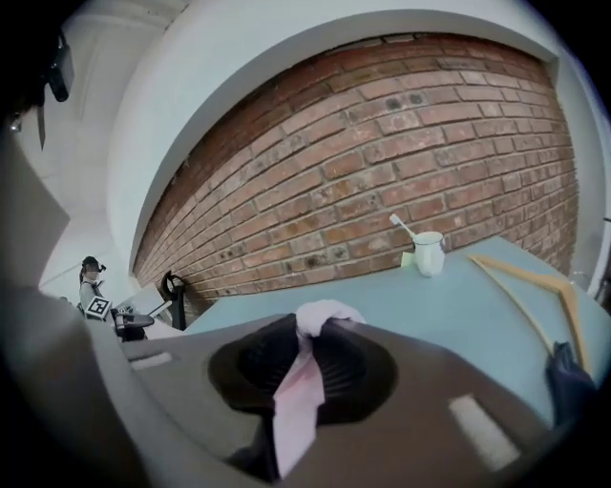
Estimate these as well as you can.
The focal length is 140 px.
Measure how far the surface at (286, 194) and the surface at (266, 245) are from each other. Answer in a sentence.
The distance is about 193 mm.

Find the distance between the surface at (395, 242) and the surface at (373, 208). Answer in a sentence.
That's roughly 117 mm.

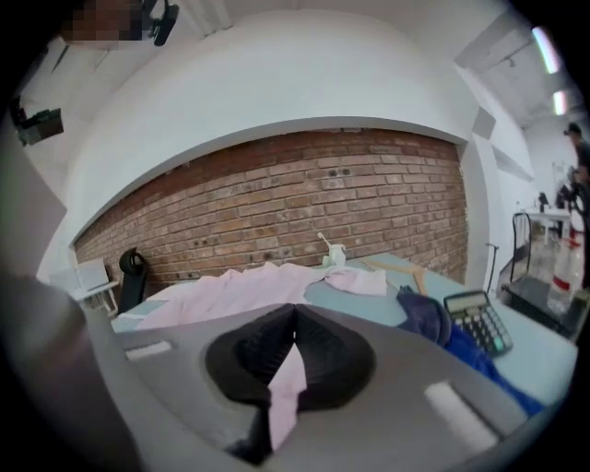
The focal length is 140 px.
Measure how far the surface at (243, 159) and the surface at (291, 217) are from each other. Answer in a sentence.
The distance is about 396 mm.

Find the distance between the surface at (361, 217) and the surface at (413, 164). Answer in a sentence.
That's roughly 503 mm.

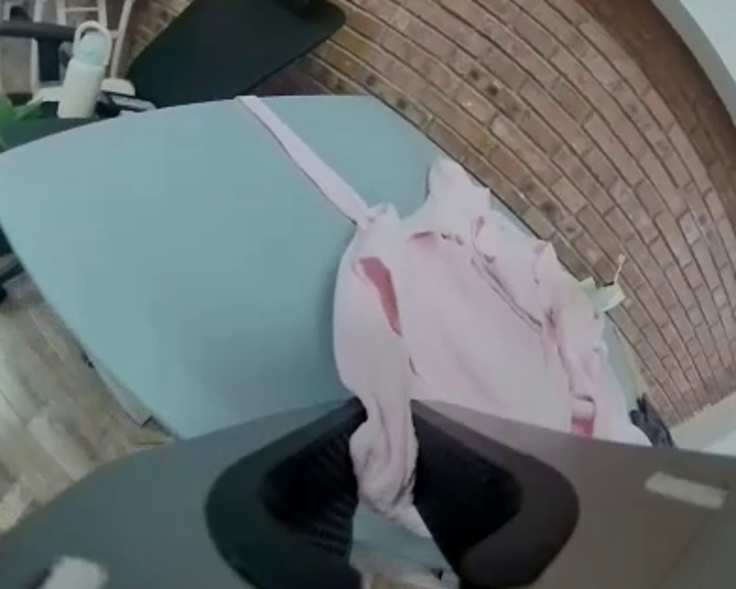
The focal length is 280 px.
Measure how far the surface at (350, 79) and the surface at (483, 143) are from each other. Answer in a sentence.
The distance is about 413 mm.

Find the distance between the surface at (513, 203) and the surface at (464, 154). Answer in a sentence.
That's roughly 199 mm.

